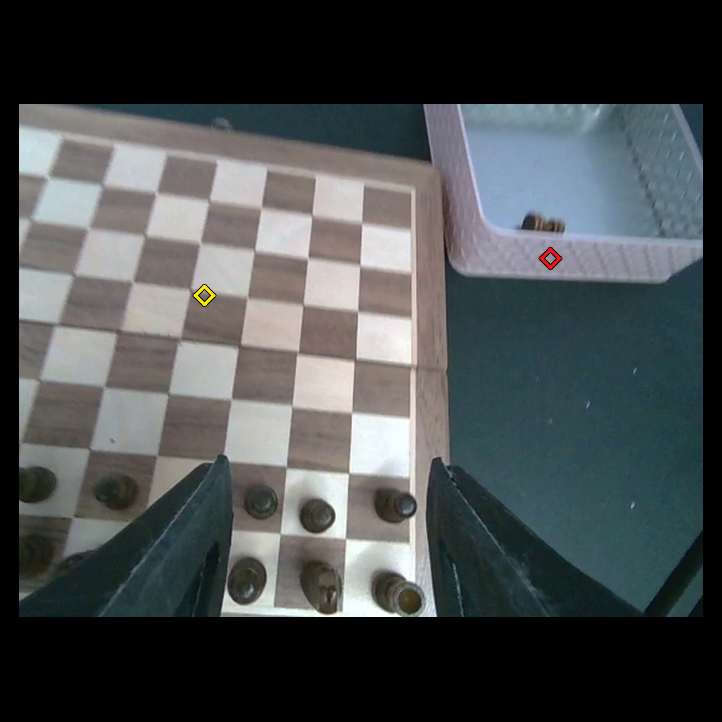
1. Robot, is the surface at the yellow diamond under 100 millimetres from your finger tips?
no
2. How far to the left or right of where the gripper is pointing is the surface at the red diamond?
136 millimetres right
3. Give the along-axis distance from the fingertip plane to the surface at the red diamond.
~223 millimetres
